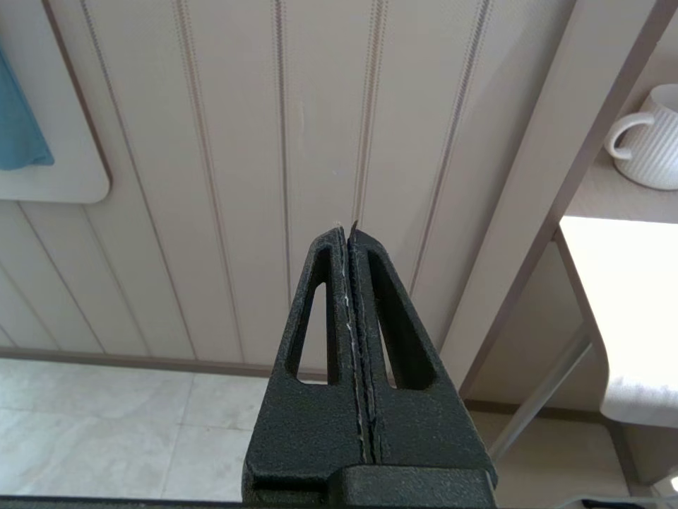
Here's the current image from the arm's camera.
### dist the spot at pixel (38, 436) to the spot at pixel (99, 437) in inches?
5.5

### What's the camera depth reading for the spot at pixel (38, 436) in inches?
36.9

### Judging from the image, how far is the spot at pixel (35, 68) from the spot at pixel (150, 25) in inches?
6.3

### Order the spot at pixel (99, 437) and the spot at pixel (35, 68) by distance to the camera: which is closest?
spot at pixel (35, 68)

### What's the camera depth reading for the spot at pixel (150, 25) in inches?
20.8

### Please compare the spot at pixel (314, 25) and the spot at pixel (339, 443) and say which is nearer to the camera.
spot at pixel (339, 443)

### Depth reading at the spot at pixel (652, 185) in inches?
21.7

